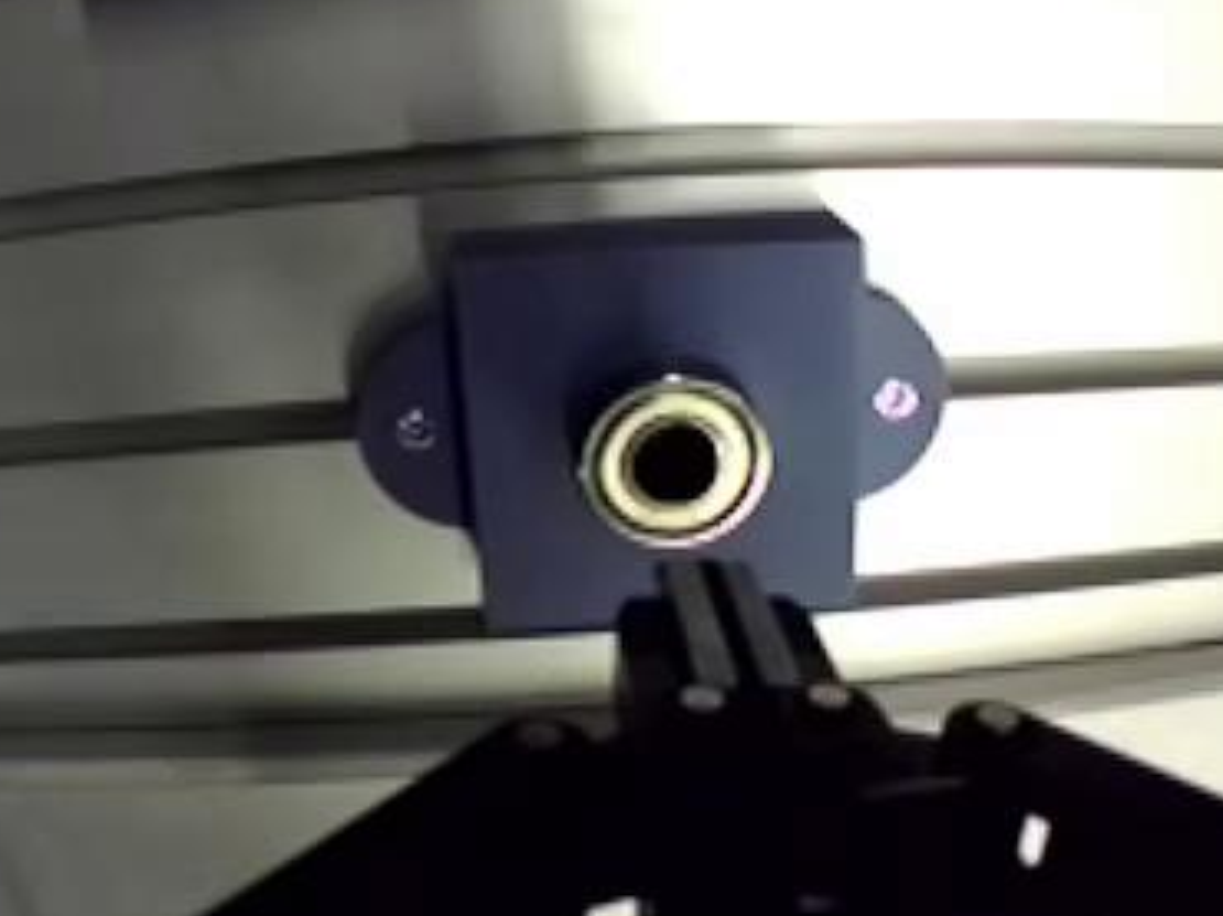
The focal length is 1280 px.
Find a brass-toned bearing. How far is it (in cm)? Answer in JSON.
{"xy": [675, 411], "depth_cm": 22.3}
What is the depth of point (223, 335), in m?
0.252
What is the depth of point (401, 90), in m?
0.231
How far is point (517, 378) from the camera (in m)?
0.230
